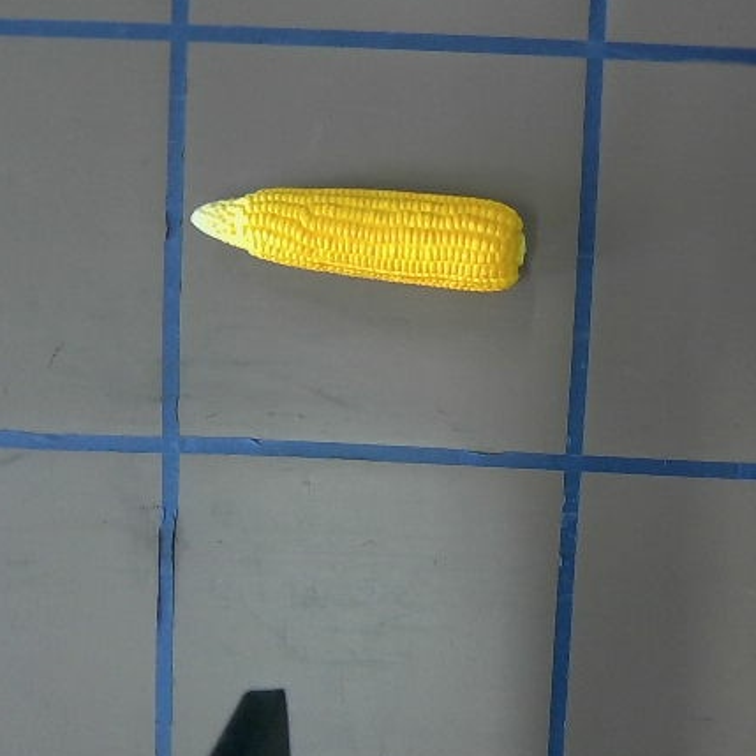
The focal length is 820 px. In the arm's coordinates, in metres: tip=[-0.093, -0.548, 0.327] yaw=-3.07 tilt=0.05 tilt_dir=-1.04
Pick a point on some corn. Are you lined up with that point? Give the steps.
Corn: at (365, 238)
Going straight down, the gripper lands at: (500, 478)
Error right in the picture ≈ -0.071 m
Error up in the picture ≈ 0.134 m
Picture right, in the arm's axes = (cos(yaw), sin(yaw)) = (cos(-3.07), sin(-3.07)) = (-0.997, -0.072)
Picture up, in the arm's axes = (-sin(yaw), cos(yaw)) = (0.072, -0.997)
Move = error right × picture right + error up × picture up = -0.071 × (-0.997, -0.072) + 0.134 × (0.072, -0.997) = (0.080, -0.128) m
Goal = tip + move = (-0.093, -0.548) + (0.080, -0.128) = (-0.013, -0.676) m
Length of the move = √(0.080² + (-0.128)²) = 0.151 m
Lined up (within 0.02 m)? 0.151 ≥ 0.02, so no
